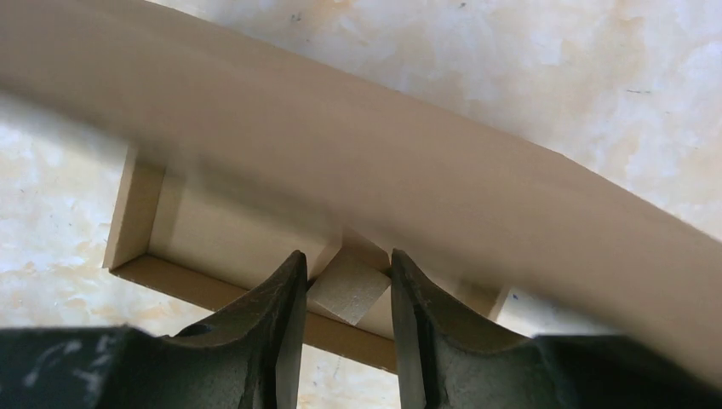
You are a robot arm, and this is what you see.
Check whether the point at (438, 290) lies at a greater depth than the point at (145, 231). No.
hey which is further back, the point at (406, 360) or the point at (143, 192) The point at (143, 192).
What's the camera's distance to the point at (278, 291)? 3.8 in.
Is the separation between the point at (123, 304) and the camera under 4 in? No.
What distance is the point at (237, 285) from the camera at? 8.8 in.
